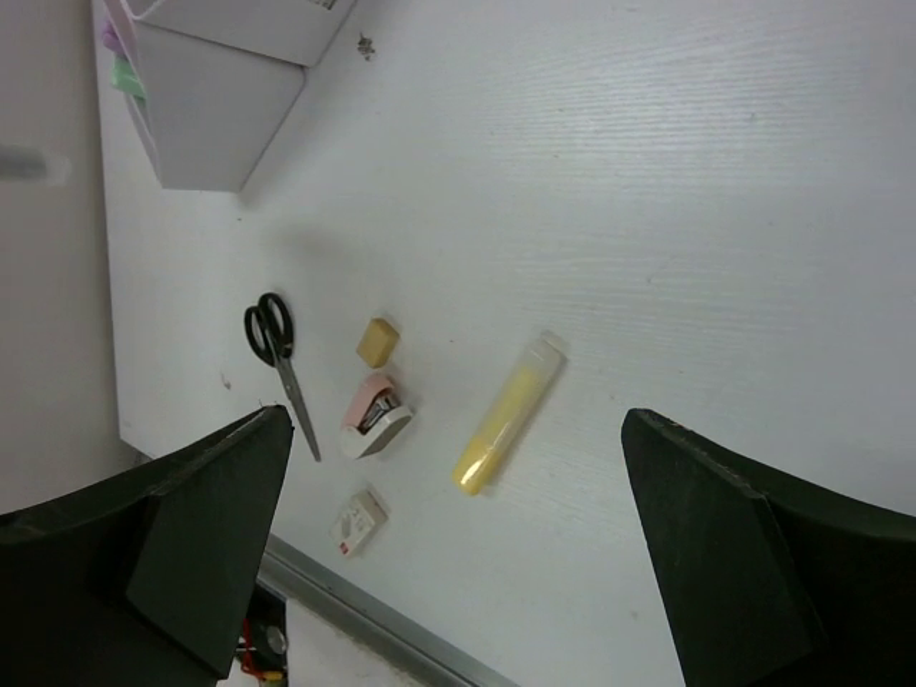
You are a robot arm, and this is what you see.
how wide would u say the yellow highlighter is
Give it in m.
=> 0.023 m
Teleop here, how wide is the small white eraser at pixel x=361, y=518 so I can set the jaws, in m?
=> 0.033 m
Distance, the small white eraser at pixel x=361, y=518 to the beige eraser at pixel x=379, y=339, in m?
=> 0.147 m
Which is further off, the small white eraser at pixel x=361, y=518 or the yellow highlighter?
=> The small white eraser
